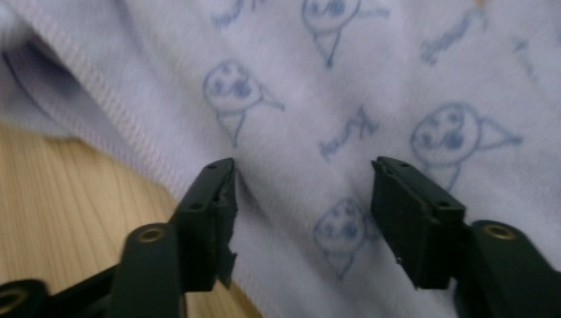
<question>i need the depth for the point at column 356, row 154
In meters, please.</question>
<answer>Approximately 0.12 meters.</answer>
<question>Can you measure the point at column 356, row 176 to the point at column 328, row 86? In meters, please.</question>
<answer>I'd say 0.04 meters.</answer>
<question>How much distance separates the camera from the flat printed cloth near column 357, row 85? In meters, please.</question>
<answer>Somewhere near 0.13 meters.</answer>
